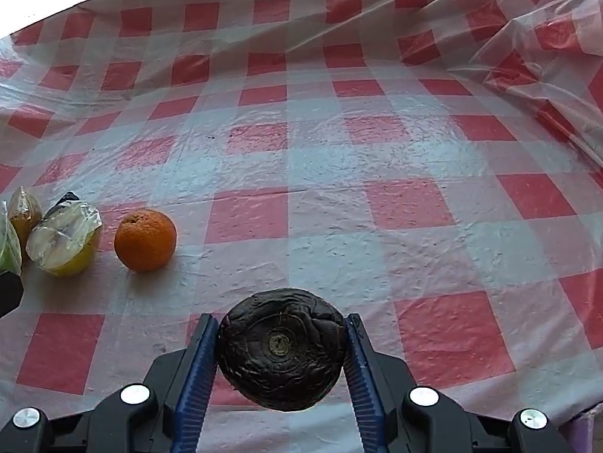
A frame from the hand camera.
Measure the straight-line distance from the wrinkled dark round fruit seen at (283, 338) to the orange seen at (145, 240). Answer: The orange seen at (145, 240) lies at a distance from the wrinkled dark round fruit seen at (283, 338) of about 13.7 cm.
